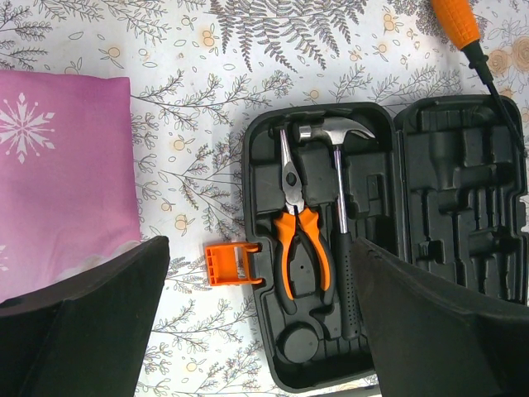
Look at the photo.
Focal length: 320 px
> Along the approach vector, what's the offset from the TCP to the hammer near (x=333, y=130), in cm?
About 15.1 cm.
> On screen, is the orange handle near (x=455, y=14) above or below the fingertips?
Above.
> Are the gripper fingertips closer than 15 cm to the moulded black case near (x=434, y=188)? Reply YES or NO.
NO.
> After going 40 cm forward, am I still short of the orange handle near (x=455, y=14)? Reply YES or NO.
NO.
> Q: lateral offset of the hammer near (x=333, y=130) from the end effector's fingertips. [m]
Right by 0.063 m.
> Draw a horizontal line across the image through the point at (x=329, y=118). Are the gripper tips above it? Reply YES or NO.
NO.
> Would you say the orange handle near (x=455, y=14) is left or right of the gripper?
Right.
